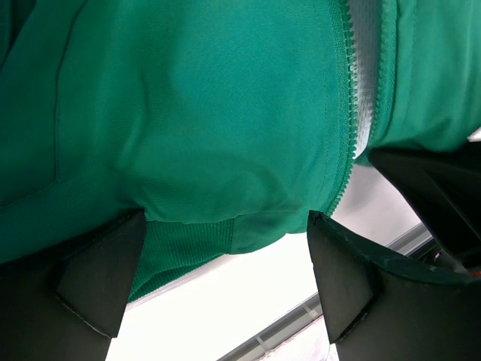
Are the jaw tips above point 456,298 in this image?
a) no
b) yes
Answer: b
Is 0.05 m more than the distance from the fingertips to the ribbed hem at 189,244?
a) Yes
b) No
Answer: a
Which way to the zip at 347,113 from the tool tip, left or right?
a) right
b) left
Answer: a
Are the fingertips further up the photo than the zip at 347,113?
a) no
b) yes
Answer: a
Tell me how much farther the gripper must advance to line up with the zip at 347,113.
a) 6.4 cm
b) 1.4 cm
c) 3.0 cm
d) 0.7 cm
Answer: c
